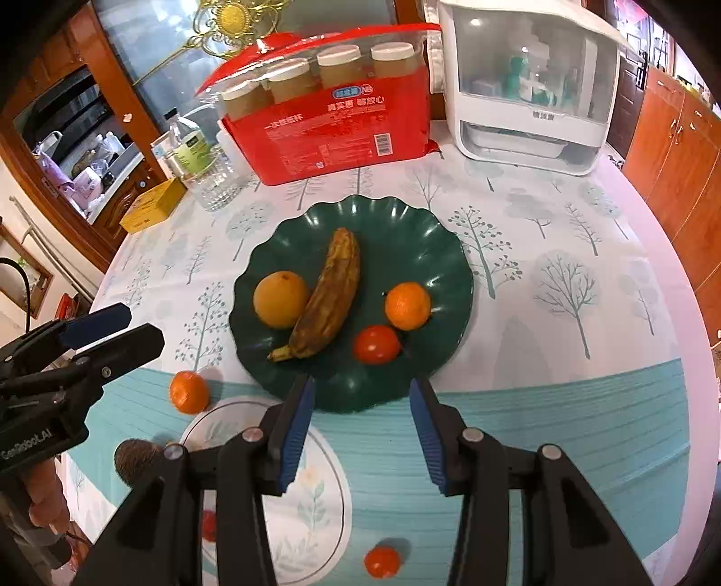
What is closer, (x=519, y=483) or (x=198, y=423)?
(x=519, y=483)

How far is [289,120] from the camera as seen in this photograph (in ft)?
0.959

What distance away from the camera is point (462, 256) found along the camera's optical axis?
24.5 cm

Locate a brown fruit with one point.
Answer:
(135, 458)

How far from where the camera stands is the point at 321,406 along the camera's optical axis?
0.665 ft

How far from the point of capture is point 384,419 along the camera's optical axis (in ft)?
0.706

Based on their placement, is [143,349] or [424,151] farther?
[424,151]

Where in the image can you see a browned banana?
(331,291)

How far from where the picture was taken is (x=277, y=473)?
2.63 inches

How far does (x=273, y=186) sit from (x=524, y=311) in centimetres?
41.0

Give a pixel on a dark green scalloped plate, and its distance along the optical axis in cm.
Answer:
[433,235], 27.0 cm

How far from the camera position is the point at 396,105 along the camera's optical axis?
0.285 meters

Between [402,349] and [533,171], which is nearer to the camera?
[402,349]

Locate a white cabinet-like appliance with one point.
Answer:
(527, 90)

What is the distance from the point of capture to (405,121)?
31.1 cm

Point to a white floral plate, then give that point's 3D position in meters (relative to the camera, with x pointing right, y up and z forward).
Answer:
(325, 487), at (-0.030, -0.148, 0.195)

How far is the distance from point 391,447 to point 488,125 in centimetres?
39.3

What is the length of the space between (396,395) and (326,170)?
349 mm

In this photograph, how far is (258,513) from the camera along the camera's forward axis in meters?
0.049

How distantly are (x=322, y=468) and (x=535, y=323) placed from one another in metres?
0.233

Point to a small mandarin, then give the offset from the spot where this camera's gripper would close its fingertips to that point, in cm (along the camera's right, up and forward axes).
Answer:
(408, 305), offset (3.7, 4.0, 8.9)

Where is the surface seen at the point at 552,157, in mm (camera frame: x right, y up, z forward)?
(300, 240, 304)

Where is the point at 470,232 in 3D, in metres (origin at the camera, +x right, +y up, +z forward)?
(0.124, 0.089, 0.288)
